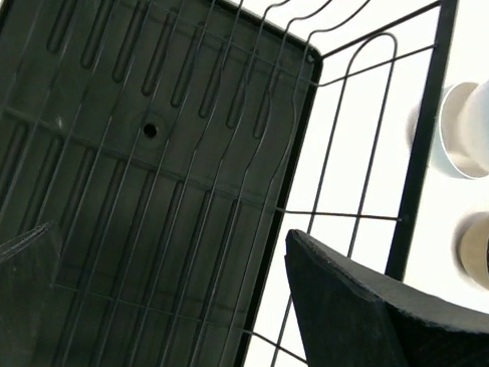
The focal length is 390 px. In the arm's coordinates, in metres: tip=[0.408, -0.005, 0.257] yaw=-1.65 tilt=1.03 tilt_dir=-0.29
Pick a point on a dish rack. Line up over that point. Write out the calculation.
Dish rack: at (134, 106)
Spot straight below the gripper: (102, 233)
Error right in the image ~ 0.024 m
Error up in the image ~ 0.116 m
Image right, in the arm's axes = (cos(yaw), sin(yaw)) = (cos(-1.65), sin(-1.65)) = (-0.079, -0.997)
Image up, in the arm's axes = (-sin(yaw), cos(yaw)) = (0.997, -0.079)
Move = error right * image right + error up * image up = 0.024 * (-0.079, -0.997) + 0.116 * (0.997, -0.079) = (0.114, -0.033) m
Goal = tip + move = (0.408, -0.005) + (0.114, -0.033) = (0.522, -0.038) m
Length of the move = sqrt(0.114**2 + (-0.033)**2) = 0.119 m
Lined up already (within 0.02 m)? 0.119 >= 0.02, so no
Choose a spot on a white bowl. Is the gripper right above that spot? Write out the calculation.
White bowl: at (484, 119)
Spot straight below the gripper: (102, 233)
Error right in the image ~ 0.386 m
Error up in the image ~ 0.126 m
Image right, in the arm's axes = (cos(yaw), sin(yaw)) = (cos(-1.65), sin(-1.65)) = (-0.079, -0.997)
Image up, in the arm's axes = (-sin(yaw), cos(yaw)) = (0.997, -0.079)
Move = error right * image right + error up * image up = 0.386 * (-0.079, -0.997) + 0.126 * (0.997, -0.079) = (0.095, -0.395) m
Goal = tip + move = (0.408, -0.005) + (0.095, -0.395) = (0.503, -0.400) m
Length of the move = sqrt(0.095**2 + (-0.395)**2) = 0.406 m
Lined up (within 0.02 m)? 0.406 >= 0.02, so no
